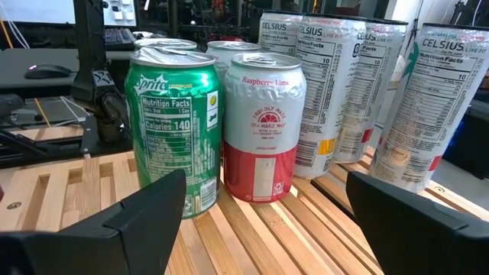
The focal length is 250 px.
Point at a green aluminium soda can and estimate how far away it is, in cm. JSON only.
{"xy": [173, 92], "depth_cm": 14.7}
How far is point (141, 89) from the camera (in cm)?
14.6
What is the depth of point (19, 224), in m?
0.186
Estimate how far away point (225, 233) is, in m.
0.193
